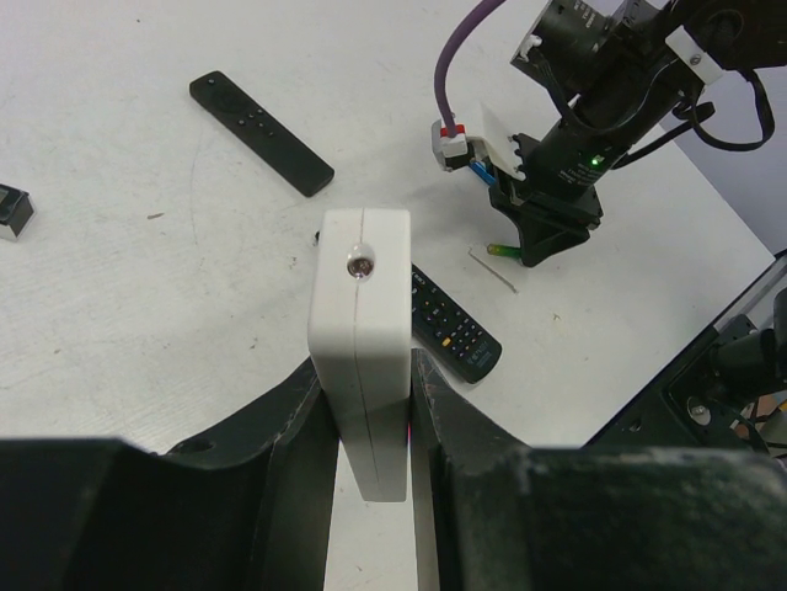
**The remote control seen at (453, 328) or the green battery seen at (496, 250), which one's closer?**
the remote control

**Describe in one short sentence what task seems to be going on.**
A gripper is holding a white object above a table while another robot arm works near small items on it.

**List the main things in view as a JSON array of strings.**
["white table", "black remote with few buttons", "black remote with many buttons", "white rectangular object", "black gripper fingers", "black robot arm", "purple cable", "small green cylinder", "blue object", "small grey and black box-shaped object"]

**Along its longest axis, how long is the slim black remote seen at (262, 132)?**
15.3 cm

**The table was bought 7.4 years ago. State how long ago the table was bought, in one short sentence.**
The table was bought 7.4 years ago.

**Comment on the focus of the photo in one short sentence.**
The tabletop and the things on it are fairly sharp, while the gripper closest to the camera is a little blurry.

